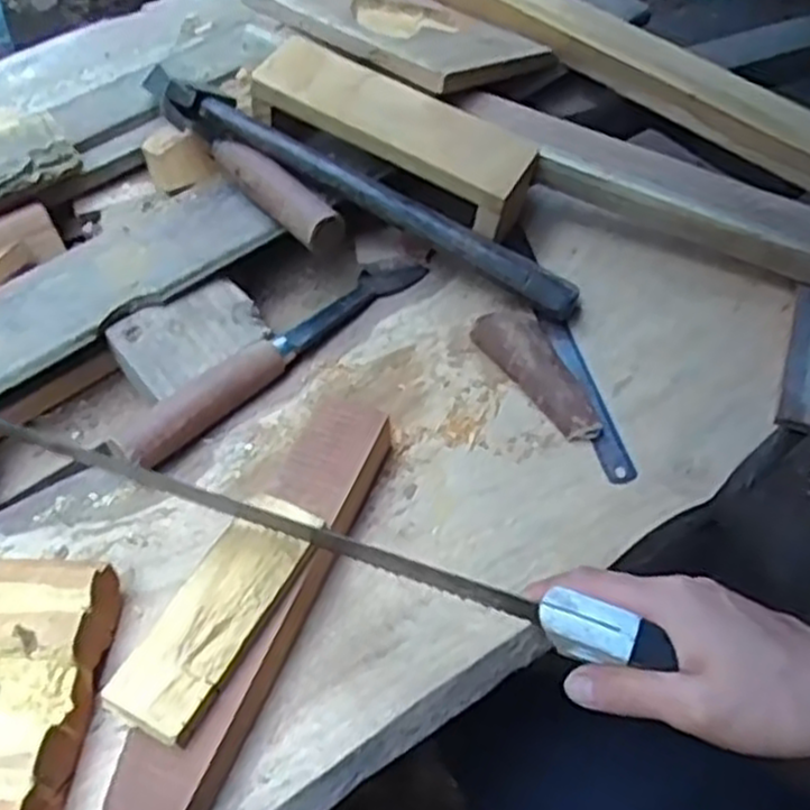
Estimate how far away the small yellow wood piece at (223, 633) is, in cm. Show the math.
Opposite edges: (288, 501), (136, 727)
Real size parallel to the image plane ≈ 14.0 cm
Size in pixels = √((288 - 136)² + (727 - 501)²) = 272 px
Focal length ≈ 850 px
Depth = focal length · real size / size in pixels = 850 · 14.0 / 272 = 43.8 cm
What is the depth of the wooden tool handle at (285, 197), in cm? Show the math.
Opposite edges: (216, 141), (339, 245)
Real size parallel to the image plane ≈ 11.4 cm
Size in pixels = √((339 - 216)² + (245 - 141)²) = 161 px
Depth = focal length · real size / size in pixels = 850 · 11.4 / 161 = 60.2 cm
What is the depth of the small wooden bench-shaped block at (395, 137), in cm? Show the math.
Opposite edges: (257, 66), (524, 200)
Real size parallel to the image plane ≈ 21.7 cm
Size in pixels = √((524 - 257)² + (200 - 66)²) = 299 px
Depth = focal length · real size / size in pixels = 850 · 21.7 / 299 = 61.7 cm
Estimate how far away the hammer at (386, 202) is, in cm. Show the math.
Opposite edges: (142, 83), (576, 302)
Real size parallel to the image plane ≈ 34.3 cm
Size in pixels = √((576 - 142)² + (302 - 83)²) = 486 px
Depth = focal length · real size / size in pixels = 850 · 34.3 / 486 = 60.0 cm
